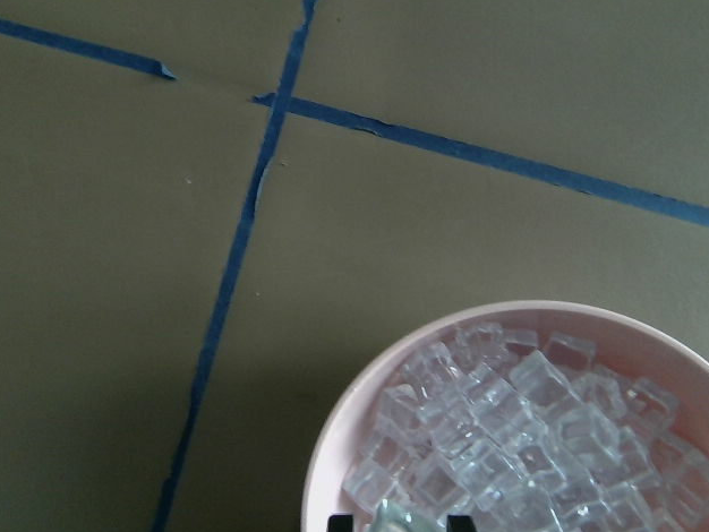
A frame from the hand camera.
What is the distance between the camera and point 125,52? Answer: The depth is 13.8 inches.
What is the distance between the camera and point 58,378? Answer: The depth is 14.1 inches.
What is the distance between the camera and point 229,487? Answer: The depth is 13.3 inches.
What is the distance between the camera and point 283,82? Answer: The depth is 13.1 inches.
